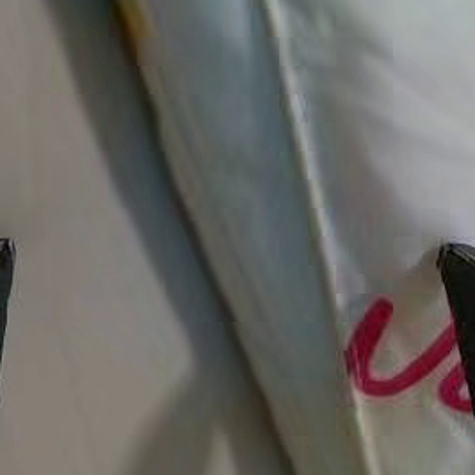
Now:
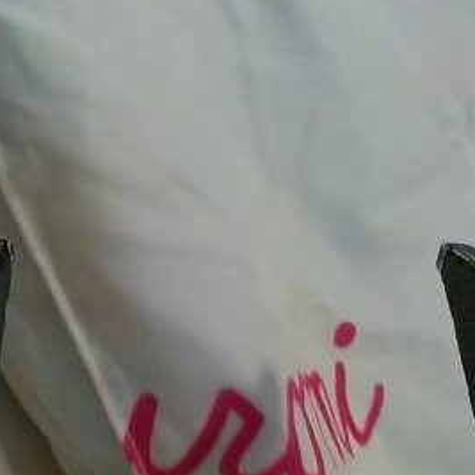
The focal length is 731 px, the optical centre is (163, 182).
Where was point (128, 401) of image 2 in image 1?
[360, 306]
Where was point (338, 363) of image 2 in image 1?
out of view
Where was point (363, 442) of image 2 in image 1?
out of view
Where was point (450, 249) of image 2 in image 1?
on the gripper
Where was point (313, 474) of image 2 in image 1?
out of view
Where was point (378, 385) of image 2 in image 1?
out of view
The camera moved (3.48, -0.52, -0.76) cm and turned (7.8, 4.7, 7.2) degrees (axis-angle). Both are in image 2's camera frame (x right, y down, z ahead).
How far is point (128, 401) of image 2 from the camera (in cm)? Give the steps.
Same point in image 1: (360, 306)
Lens distortion: small
Corrected for the turn = (360, 306) rotated by (-7.8, -4.7, -7.2) degrees = (322, 385)
Shift in x = 322 − 128 = 194 px
Pixels from centre = 322 − 163 = 159 px
Depth = (focal length × move right − pixels from centre × move ahead) ÷ shift = (731 × 3.48 − 159 × (-0.76)) ÷ 194 = (2543.88 − (-120.84)) ÷ 194 = 2664.72 ÷ 194 = 13.7 cm
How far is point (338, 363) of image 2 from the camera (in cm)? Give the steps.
Same point in image 1: out of view, so can't triangulate
Depth by eye ≈ 17.6 cm
